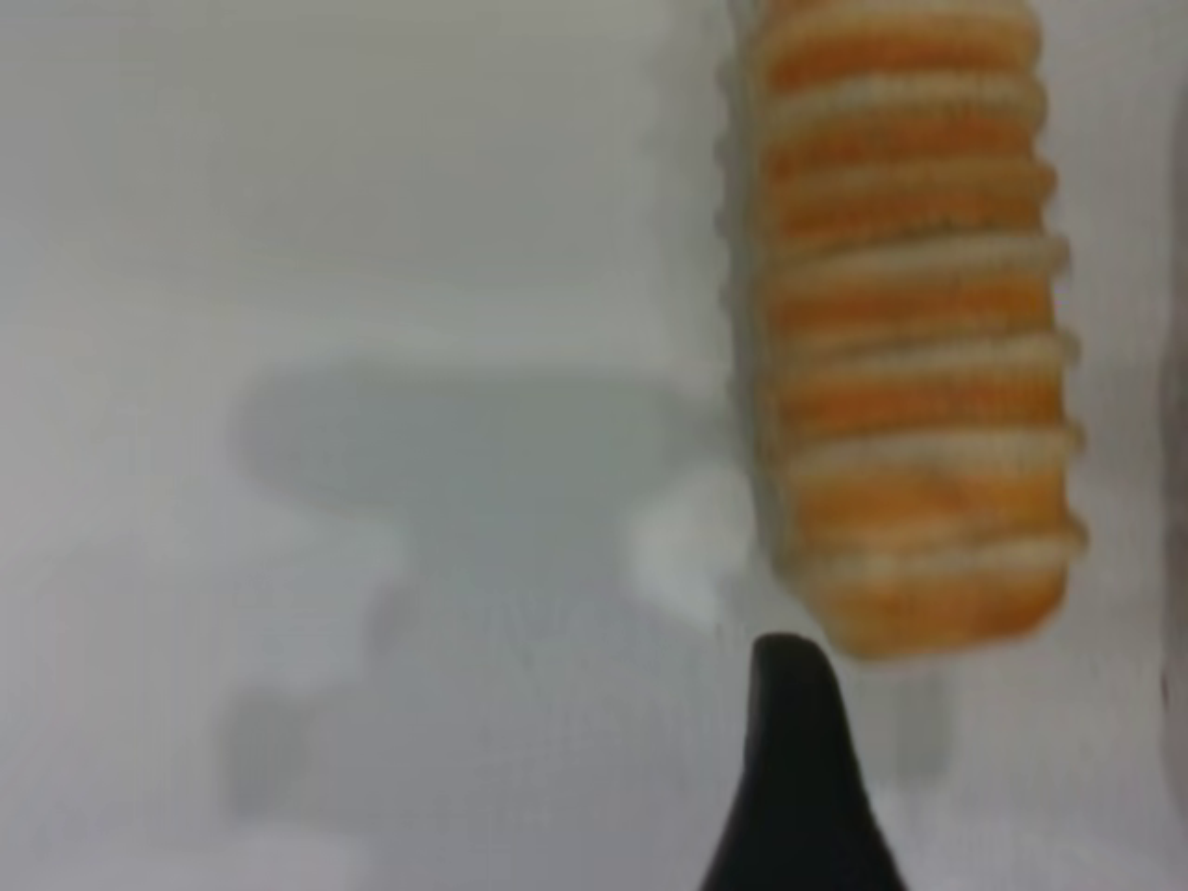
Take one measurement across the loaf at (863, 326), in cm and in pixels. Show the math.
Actual size ≈ 6.5 cm
Opposite edges: (736, 333), (1053, 317)
Apparent size = √((1053 − 736)² + (333 − 317)²) = 317 px
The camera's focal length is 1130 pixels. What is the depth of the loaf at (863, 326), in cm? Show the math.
Distance = focal length × actual size ÷ apparent size = 1130 × 6.5 ÷ 317 = 23.2 cm
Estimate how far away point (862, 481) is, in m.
0.216
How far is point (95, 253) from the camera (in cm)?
23.6
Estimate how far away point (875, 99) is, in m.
0.221
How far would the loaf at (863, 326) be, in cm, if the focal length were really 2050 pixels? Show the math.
Distance = focal length × actual size ÷ apparent size = 2050 × 6.5 ÷ 317 = 42.0 cm
